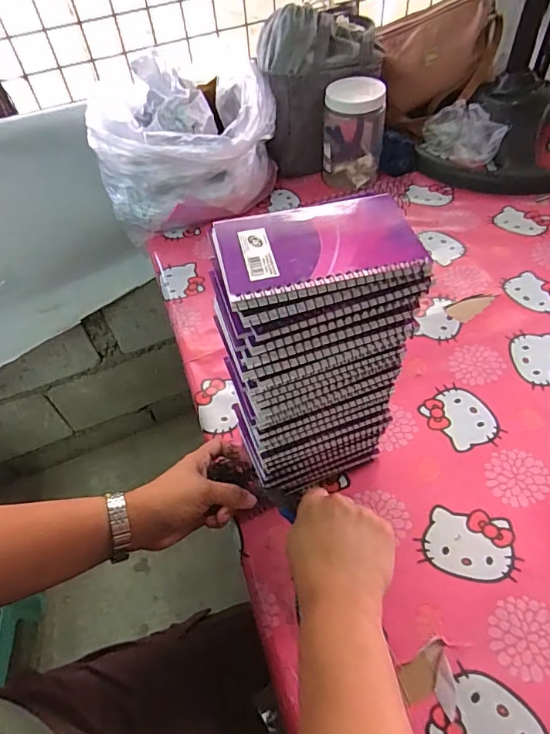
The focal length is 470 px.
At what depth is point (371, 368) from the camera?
14.99 inches

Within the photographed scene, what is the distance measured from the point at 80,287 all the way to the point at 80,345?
173mm

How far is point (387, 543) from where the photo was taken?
0.376m

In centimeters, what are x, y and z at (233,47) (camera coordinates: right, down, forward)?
(-7.4, -57.5, 84.1)

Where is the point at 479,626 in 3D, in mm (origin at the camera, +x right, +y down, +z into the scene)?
(182, 232, 417)

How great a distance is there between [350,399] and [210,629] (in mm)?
291

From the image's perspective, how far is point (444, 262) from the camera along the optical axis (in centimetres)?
71.6

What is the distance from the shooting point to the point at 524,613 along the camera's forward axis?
16.55 inches

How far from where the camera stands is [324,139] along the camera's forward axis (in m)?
0.816

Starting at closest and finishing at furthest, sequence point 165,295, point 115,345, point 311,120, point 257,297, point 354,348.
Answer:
point 257,297 → point 354,348 → point 165,295 → point 311,120 → point 115,345

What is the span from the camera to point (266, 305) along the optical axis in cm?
29.3

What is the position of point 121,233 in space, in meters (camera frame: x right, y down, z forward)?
(-0.314, -0.273, 0.956)

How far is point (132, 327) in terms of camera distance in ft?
3.713

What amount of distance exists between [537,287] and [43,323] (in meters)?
0.941

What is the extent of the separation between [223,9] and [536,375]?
2.590 ft

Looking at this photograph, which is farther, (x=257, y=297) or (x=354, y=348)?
(x=354, y=348)

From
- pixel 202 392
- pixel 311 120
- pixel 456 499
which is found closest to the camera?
pixel 456 499

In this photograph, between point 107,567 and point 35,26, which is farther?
point 107,567

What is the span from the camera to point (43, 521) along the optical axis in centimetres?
38.6

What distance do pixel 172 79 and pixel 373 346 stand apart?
638 millimetres

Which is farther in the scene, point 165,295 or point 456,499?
point 165,295

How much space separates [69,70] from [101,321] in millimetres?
504

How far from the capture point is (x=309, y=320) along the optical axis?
0.308m
